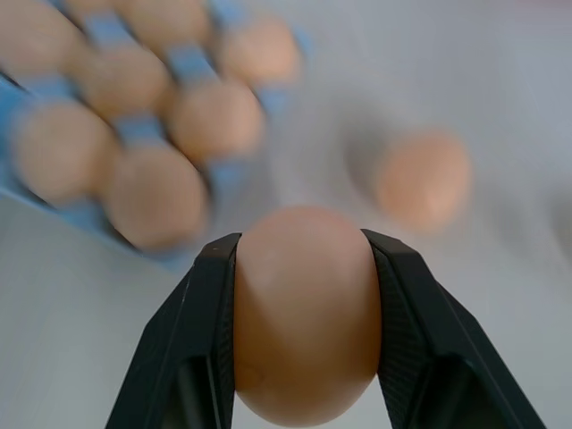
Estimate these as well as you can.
Q1. closer one? point (368,139) / the light blue moulded egg carton seen at (85,215)
A: the light blue moulded egg carton seen at (85,215)
B: point (368,139)
A1. A

Q2. What distance separates point (225,402) from the camera?
A: 34 cm
B: 6 cm
C: 20 cm
D: 11 cm
A2. B

Q3. How much distance lies between the light blue moulded egg carton seen at (85,215) and point (142,37), point to point?
A: 6 cm
B: 16 cm
C: 10 cm
D: 28 cm
A3. C

Q4. Check whether the distance from the camera to point (197,31) is below 40 cm.
A: No
B: Yes
A4. B

Q5. So how far away from us is point (24,67) in this picture?
A: 8 cm
B: 12 cm
C: 17 cm
A5. C

